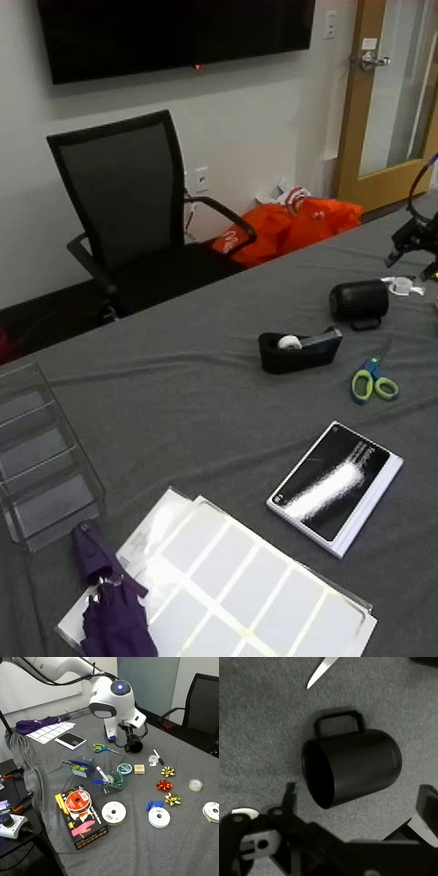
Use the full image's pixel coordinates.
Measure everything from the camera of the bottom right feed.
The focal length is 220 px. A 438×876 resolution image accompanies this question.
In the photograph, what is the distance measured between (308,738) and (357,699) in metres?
0.080

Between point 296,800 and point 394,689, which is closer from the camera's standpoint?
point 296,800

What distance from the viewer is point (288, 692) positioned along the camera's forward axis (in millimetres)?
242

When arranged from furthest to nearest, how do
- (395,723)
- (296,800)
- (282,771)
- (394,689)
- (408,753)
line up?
(408,753) > (395,723) > (394,689) > (282,771) > (296,800)

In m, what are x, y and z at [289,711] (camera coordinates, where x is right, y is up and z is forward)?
(-0.045, 0.063, 0.254)

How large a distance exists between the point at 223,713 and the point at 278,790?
0.408ft

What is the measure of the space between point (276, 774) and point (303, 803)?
0.249ft

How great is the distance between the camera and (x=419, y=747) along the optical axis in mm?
410

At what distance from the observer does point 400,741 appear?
37.6 cm

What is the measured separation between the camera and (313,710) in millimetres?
268

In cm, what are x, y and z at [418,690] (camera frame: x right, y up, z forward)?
(13.2, 11.2, 33.6)

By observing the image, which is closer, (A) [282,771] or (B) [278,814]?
(B) [278,814]

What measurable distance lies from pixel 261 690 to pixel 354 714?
12.2 cm

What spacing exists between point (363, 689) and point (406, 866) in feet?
0.797

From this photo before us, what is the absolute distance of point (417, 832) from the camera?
1.154 meters

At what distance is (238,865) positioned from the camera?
82 mm

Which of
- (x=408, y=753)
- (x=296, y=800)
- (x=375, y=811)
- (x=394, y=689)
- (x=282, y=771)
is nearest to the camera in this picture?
(x=296, y=800)

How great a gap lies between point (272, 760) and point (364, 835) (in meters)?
0.287

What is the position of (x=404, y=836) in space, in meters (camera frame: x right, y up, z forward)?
(0.374, -0.348, 1.123)

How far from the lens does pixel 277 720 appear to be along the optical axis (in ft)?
0.826

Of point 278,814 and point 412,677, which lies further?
point 412,677

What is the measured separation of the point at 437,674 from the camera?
1.107 feet

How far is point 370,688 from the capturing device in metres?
0.290
